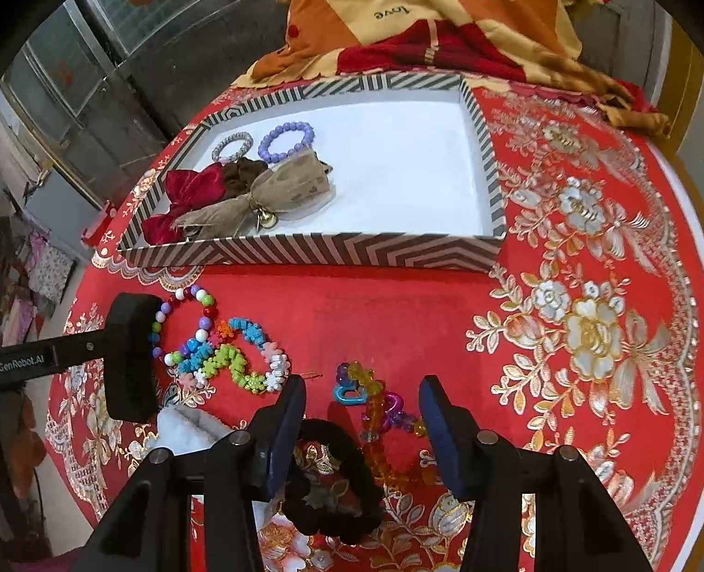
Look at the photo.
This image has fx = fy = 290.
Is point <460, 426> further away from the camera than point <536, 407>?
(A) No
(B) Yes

(A)

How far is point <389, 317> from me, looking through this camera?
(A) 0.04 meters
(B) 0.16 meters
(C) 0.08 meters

(B)

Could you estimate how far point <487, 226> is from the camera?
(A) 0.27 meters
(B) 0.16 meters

(B)

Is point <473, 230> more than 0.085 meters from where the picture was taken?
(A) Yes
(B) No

(A)

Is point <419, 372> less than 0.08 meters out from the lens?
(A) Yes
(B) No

(B)

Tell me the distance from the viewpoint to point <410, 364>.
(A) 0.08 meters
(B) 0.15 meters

(B)

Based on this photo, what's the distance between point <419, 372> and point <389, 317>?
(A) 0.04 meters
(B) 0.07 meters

(A)

